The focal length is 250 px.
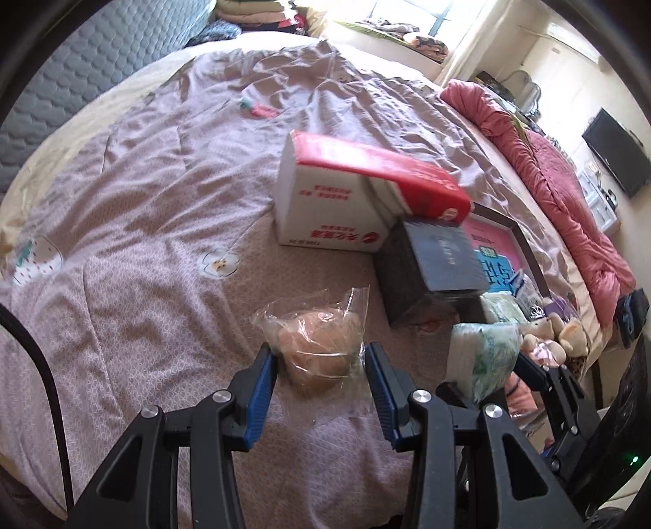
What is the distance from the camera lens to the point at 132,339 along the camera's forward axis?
136 mm

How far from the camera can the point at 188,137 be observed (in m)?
0.246

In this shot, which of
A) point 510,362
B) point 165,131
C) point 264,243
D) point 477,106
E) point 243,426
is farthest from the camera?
point 477,106

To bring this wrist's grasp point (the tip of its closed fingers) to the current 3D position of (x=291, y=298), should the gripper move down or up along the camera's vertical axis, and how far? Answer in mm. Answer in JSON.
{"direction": "up", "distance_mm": 24}

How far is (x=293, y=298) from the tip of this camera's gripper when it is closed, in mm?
70

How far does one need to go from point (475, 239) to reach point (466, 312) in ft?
0.462

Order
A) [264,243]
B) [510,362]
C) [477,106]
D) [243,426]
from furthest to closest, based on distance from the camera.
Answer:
[477,106] → [264,243] → [510,362] → [243,426]

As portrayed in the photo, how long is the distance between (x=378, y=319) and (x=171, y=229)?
20.1 cm

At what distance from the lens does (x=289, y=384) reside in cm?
11.1

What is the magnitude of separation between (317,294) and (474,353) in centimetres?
12.6

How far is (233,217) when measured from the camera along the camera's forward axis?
0.213 m

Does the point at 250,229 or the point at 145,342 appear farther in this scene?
the point at 250,229

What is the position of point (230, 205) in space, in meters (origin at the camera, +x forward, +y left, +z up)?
(0.218, 0.089, 0.075)

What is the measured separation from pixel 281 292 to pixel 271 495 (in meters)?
0.150

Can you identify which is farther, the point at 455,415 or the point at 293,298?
the point at 293,298

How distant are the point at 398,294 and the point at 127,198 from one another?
271 millimetres

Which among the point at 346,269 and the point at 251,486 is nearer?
the point at 251,486

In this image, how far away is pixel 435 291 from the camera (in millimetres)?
165

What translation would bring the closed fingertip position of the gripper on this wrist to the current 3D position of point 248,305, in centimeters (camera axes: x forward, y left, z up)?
(4.8, 5.5, 1.9)

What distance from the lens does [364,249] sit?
9.20 inches

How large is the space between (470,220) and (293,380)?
0.346m

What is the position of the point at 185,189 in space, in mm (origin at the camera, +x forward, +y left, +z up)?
(208, 136, 94)

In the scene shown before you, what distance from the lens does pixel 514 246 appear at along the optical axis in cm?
34.5

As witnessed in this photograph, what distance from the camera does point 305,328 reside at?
11.0 centimetres

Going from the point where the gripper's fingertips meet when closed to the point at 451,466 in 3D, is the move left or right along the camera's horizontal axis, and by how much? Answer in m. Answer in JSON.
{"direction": "right", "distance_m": 0.033}

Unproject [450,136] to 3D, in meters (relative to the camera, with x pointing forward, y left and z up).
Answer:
(0.490, -0.322, 0.373)

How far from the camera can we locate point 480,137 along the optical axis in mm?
718
